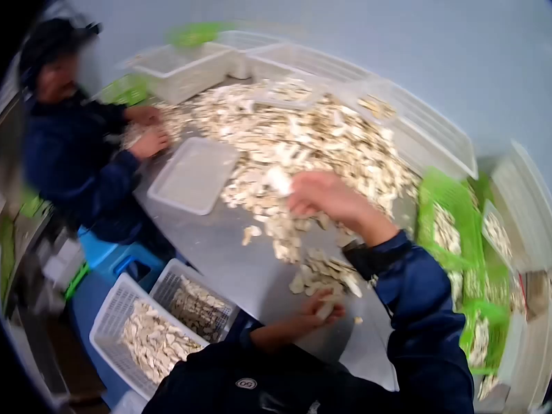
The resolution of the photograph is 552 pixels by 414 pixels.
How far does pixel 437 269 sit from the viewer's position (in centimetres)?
22.9

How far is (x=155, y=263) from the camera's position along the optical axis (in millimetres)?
1036

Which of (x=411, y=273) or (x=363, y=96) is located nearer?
(x=411, y=273)

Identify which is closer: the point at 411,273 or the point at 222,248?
the point at 411,273

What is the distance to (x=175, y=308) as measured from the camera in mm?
921

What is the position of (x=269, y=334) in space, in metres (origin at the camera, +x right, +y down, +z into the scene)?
(-0.017, 0.226, 0.325)

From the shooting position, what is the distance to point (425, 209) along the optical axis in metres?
0.55

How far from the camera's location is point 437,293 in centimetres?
21.8

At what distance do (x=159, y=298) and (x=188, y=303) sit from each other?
0.15 metres

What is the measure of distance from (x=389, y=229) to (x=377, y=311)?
0.30 meters

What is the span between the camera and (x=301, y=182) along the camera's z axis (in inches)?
12.07

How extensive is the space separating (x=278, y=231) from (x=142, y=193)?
16.46 inches

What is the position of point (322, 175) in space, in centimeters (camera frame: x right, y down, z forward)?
(6.7, -4.5, 29.5)

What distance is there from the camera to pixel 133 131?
662mm

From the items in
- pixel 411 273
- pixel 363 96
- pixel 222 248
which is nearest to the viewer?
pixel 411 273

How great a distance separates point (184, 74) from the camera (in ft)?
2.67

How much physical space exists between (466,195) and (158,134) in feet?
3.71

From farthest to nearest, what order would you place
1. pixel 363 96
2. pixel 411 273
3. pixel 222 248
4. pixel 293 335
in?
1. pixel 363 96
2. pixel 222 248
3. pixel 293 335
4. pixel 411 273

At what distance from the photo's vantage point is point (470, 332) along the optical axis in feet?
0.97

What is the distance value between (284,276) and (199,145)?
487mm

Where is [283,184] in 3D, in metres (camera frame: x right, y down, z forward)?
(0.011, -0.032, 0.301)

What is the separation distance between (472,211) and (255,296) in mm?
747
